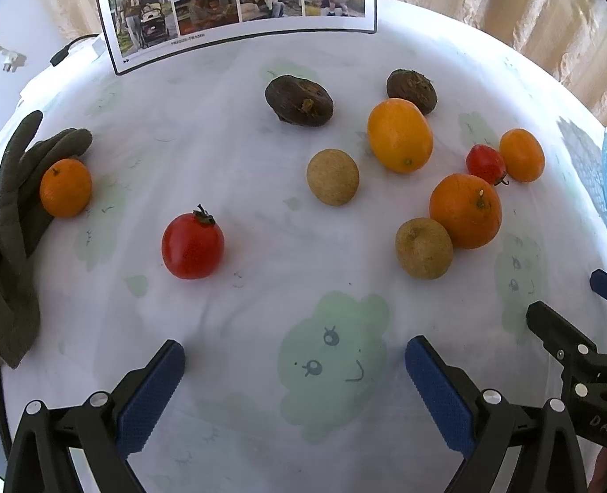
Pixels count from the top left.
- Can you tell how much farther the camera is from the surface at column 264, row 77 than from the surface at column 403, row 284?
- about 2.4 inches
- Report the point-to-point distance between the surface at column 403, row 284 and the surface at column 91, row 341.
- about 6.4 inches
- What's the camera's distance to the surface at column 85, row 375?
- about 3.8 inches
- depth from camera for the surface at column 247, row 437
- about 3.7 inches
- How far from the camera would you say the surface at column 349, row 38 is?
- about 8.7 inches
- Of the surface at column 378, row 98 and the surface at column 91, row 341, which sits deeper in the scene?
- the surface at column 378, row 98
- Length of the straight line joining the surface at column 247, row 437 and the surface at column 85, row 375?
- about 3.7 inches
- How far is the surface at column 378, row 98 from the surface at column 349, row 38?
- about 4.7 inches
